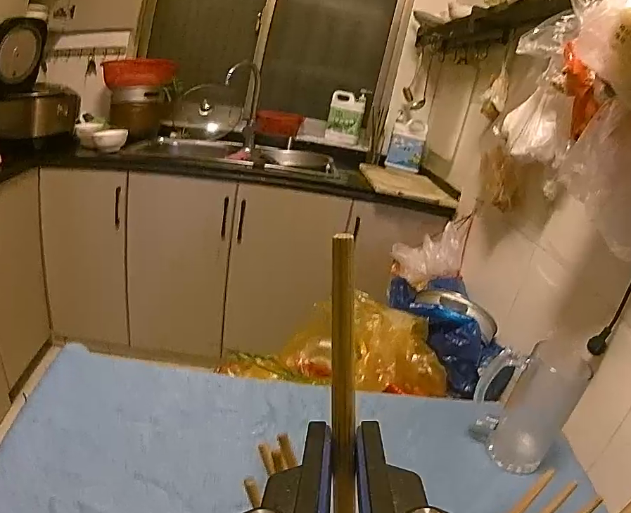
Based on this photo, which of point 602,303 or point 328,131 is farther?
point 328,131

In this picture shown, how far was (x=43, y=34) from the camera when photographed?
4.152 feet

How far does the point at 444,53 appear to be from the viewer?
63.94 inches

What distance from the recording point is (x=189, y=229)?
4.535ft

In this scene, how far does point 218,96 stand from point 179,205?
2.244 ft

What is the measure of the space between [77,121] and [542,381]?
1828mm

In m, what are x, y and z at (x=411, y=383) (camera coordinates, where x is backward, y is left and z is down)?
(-0.813, -0.190, 0.249)

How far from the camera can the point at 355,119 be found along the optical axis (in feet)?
5.935

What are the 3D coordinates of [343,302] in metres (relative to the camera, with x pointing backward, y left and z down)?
(-0.102, -0.007, 0.011)

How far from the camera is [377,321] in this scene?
2.426 feet

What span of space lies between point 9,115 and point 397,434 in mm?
1520

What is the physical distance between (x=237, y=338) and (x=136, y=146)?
31.66 inches

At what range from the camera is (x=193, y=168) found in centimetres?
131.7

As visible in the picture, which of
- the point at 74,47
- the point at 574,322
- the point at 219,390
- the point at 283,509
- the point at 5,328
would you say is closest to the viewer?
the point at 283,509

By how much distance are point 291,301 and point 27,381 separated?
41.61 inches

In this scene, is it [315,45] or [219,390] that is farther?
[315,45]

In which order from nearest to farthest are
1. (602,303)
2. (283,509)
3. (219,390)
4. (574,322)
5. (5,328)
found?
(283,509) → (219,390) → (602,303) → (574,322) → (5,328)

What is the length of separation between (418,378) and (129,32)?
1769 millimetres

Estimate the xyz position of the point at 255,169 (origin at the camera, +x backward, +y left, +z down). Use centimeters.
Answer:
(-134.9, 18.9, -27.9)

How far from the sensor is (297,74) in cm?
180.8

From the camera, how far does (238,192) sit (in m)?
1.349

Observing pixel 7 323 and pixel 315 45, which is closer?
pixel 7 323

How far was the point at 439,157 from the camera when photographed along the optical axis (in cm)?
156.6
